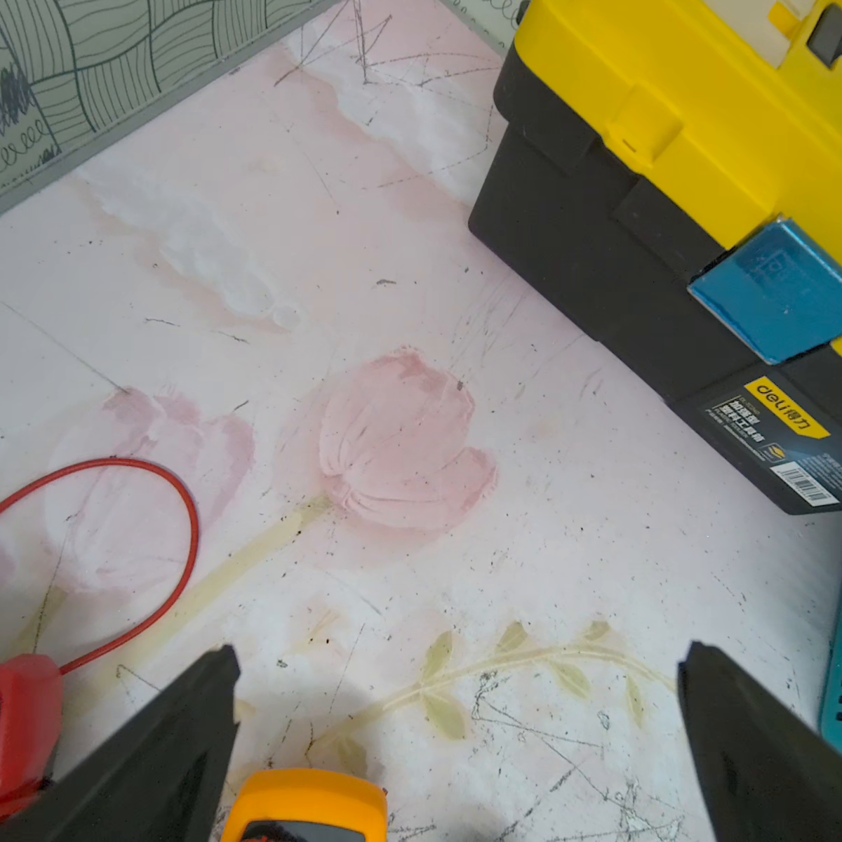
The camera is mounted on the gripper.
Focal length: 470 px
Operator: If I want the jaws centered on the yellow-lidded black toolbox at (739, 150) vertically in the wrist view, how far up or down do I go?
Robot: About 90 millimetres up.
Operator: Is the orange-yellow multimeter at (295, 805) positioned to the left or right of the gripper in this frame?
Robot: For the orange-yellow multimeter at (295, 805), it's left.
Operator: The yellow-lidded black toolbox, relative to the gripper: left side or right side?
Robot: Right, no doubt.
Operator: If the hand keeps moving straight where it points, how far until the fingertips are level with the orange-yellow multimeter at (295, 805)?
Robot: Approx. 38 millimetres.
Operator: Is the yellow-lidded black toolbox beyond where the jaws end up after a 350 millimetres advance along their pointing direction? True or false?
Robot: false
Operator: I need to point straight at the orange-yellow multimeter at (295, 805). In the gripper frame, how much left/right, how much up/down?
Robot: It's 66 millimetres left and 127 millimetres down in the gripper's frame.
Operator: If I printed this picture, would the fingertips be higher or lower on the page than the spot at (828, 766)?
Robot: In the picture, the fingertips appear higher than the spot at (828, 766).
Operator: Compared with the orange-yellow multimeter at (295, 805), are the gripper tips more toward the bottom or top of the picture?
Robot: The gripper tips are closer to the top edge than the orange-yellow multimeter at (295, 805).
